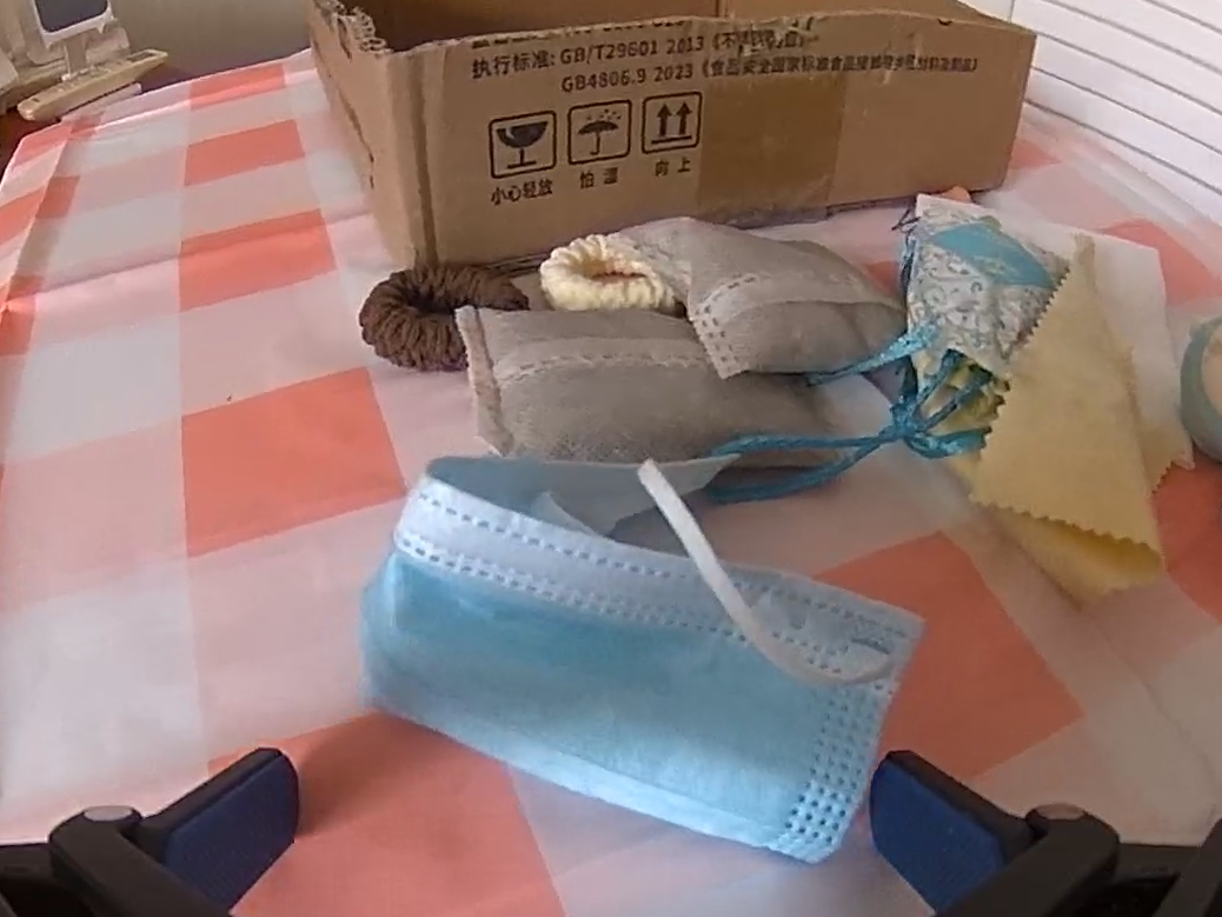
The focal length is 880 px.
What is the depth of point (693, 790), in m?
0.138
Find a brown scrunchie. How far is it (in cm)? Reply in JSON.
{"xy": [409, 325], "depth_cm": 22.8}
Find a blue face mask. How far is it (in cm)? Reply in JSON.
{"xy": [690, 692], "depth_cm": 13.4}
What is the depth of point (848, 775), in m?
0.133
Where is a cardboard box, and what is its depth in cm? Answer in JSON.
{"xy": [520, 92], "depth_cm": 22.3}
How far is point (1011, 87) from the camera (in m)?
0.281
